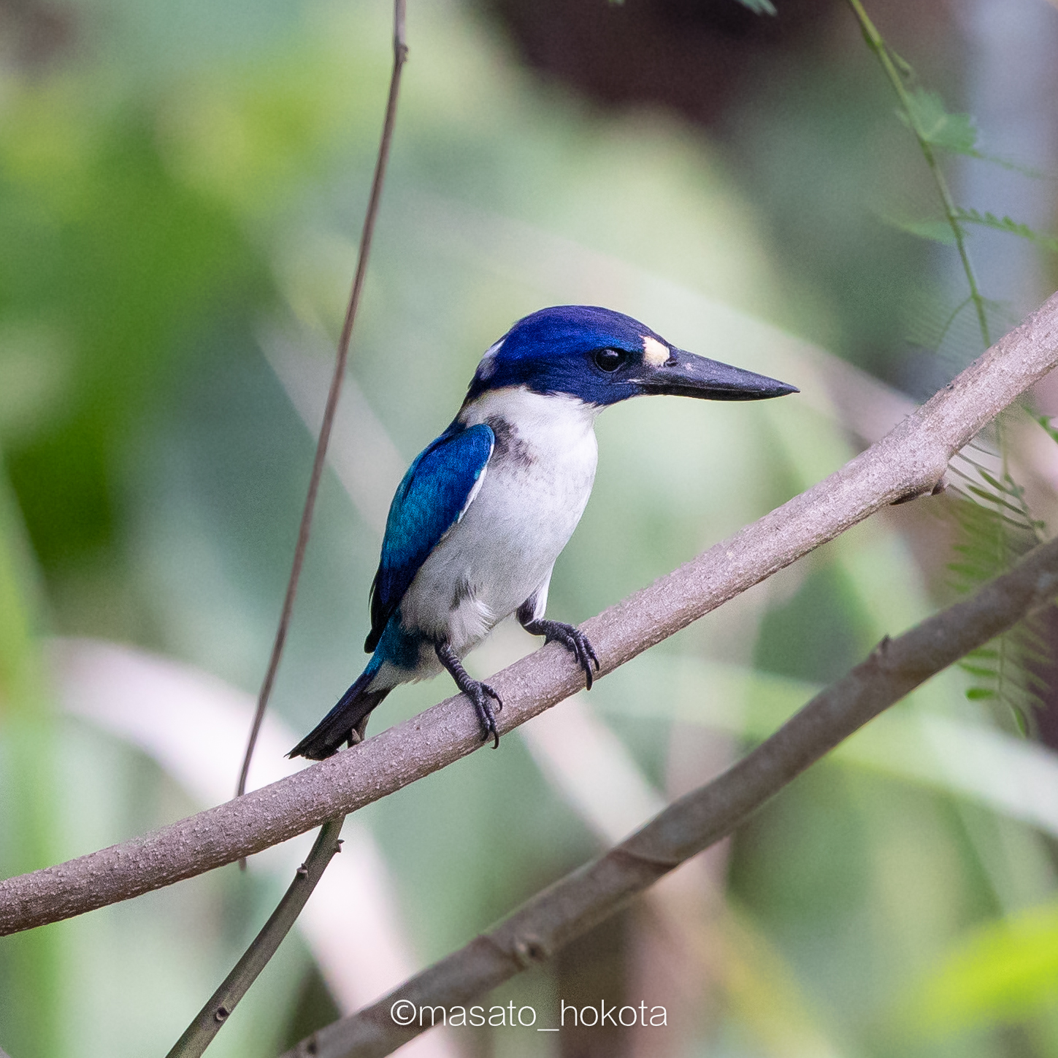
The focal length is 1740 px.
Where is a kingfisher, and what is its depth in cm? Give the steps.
Location: (508, 504)
Edges: (322, 758), (635, 322)
Size in pixels = sqrt((635 - 322)^2 + (758 - 322)^2) = 537 px
Physical size: about 13.6 cm
Distance from the camera = focal length * physical size / size in pixels = 1740 * 13.6 / 537 = 44.1 cm
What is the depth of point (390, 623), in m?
0.455
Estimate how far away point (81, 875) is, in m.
0.370
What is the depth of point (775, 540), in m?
0.396
